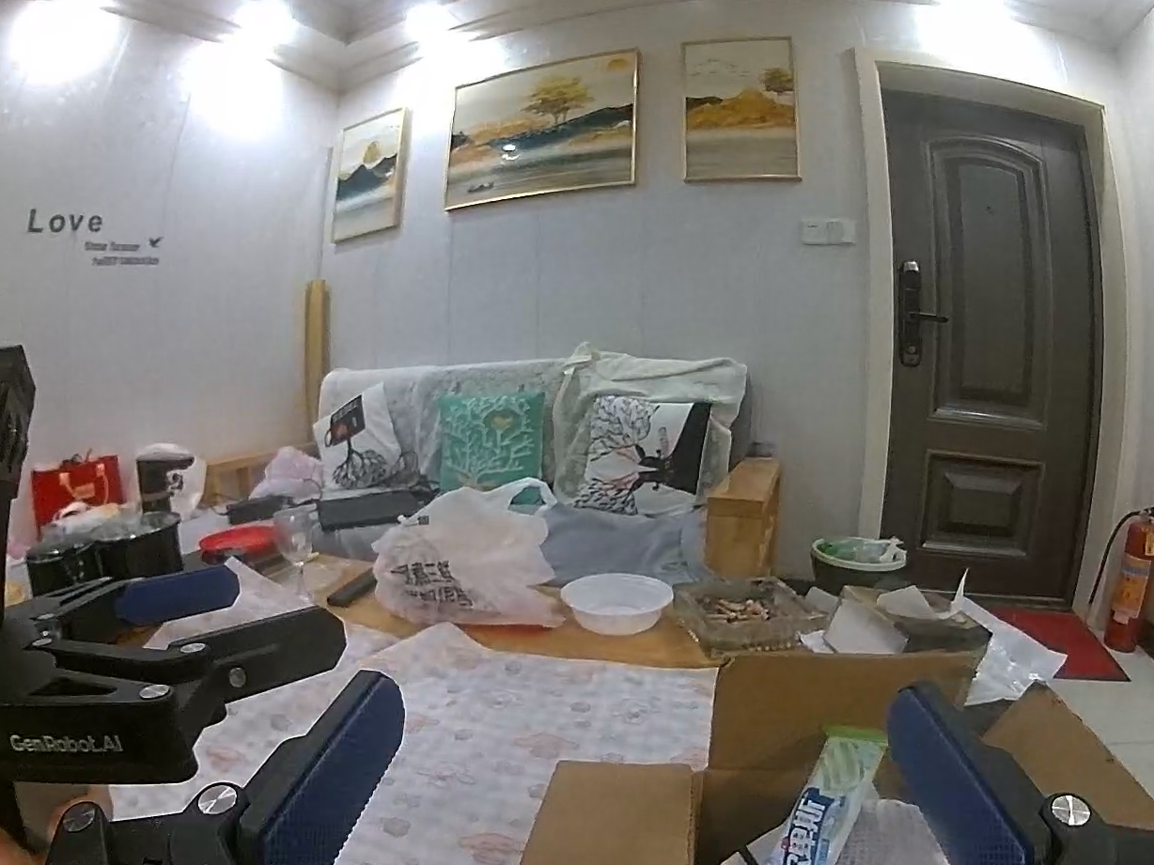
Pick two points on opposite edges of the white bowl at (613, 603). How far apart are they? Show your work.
Physical span ~ 12.5 cm
Edges: (567, 604), (667, 604)
Span in pixels = 667 - 567 = 100 px
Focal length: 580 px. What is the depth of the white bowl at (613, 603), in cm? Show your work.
Depth = focal length * physical span / span in pixels = 580 * 12.5 / 100 = 72.5 cm
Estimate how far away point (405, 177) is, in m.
2.024
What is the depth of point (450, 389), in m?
1.984
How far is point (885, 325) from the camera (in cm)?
168.4
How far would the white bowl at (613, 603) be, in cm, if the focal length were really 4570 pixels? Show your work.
Depth = focal length * physical span / span in pixels = 4570 * 12.5 / 100 = 571.2 cm
